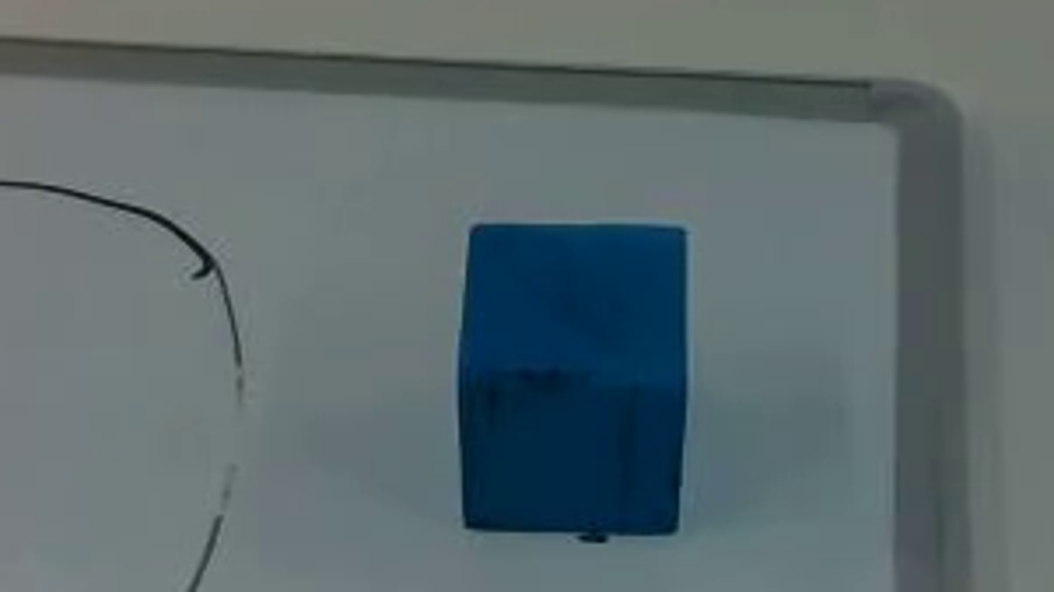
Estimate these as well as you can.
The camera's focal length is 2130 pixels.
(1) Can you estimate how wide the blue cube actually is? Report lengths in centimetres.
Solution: Roughly 4.8 cm.
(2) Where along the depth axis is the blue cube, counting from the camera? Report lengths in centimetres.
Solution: Roughly 44.6 cm.
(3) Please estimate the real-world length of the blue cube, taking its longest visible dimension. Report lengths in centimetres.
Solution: Roughly 6.9 cm.
